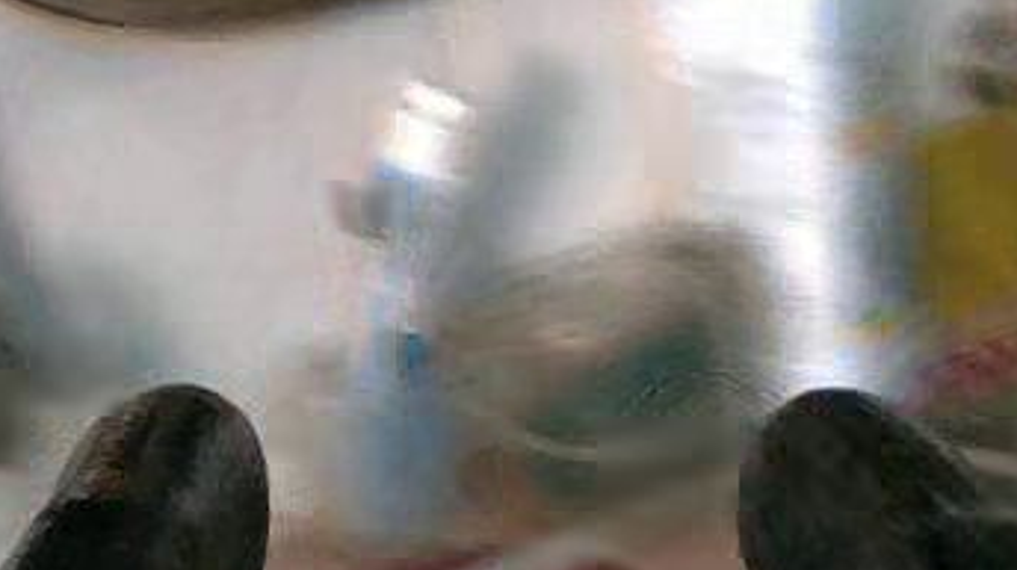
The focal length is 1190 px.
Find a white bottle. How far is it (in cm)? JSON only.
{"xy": [784, 16], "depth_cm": 41.9}
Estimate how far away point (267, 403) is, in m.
0.47
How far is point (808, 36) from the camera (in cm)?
41.8
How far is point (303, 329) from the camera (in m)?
0.50
